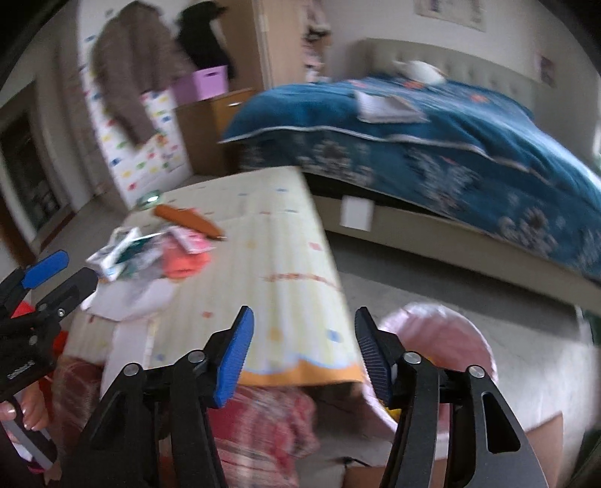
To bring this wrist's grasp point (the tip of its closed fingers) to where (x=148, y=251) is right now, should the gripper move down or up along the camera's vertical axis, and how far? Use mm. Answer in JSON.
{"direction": "up", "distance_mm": 41}

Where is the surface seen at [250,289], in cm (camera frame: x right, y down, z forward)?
(-6.5, 4.1, 27.5)

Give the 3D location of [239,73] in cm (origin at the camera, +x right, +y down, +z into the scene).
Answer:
(-44.9, -127.7, 121.3)

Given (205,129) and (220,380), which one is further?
(205,129)

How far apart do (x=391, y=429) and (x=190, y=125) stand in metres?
1.786

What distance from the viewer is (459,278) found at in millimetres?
727

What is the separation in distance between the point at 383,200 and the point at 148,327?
0.597 m

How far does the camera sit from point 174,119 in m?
1.266

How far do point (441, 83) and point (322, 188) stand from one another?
5.673 ft

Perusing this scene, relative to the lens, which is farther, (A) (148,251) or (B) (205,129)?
(B) (205,129)

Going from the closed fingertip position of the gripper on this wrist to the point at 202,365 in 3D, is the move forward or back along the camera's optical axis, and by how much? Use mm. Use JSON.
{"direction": "back", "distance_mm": 60}

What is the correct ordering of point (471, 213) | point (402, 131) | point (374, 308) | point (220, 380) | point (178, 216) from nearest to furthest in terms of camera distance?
point (220, 380), point (178, 216), point (402, 131), point (471, 213), point (374, 308)

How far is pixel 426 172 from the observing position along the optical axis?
0.459 meters

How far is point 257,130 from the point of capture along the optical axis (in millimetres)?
529

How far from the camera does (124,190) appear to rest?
44.72 inches

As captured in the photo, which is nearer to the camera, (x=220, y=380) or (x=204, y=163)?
(x=220, y=380)

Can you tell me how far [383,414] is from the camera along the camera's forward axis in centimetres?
27.1

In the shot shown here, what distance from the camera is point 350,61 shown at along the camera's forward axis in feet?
5.578

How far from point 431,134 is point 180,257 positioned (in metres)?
0.529

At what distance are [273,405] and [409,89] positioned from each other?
1.940m

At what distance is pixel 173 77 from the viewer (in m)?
1.000

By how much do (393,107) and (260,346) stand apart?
566mm

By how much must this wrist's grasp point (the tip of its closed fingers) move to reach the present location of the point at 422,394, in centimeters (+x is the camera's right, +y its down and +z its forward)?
(3.4, 0.5, -7.5)

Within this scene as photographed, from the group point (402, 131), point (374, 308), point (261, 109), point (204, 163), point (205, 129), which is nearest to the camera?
point (402, 131)

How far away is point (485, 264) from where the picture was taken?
1.819 feet

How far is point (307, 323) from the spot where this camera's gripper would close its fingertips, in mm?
116

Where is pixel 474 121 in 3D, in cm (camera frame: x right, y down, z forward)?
(38.4, -30.1, 34.8)
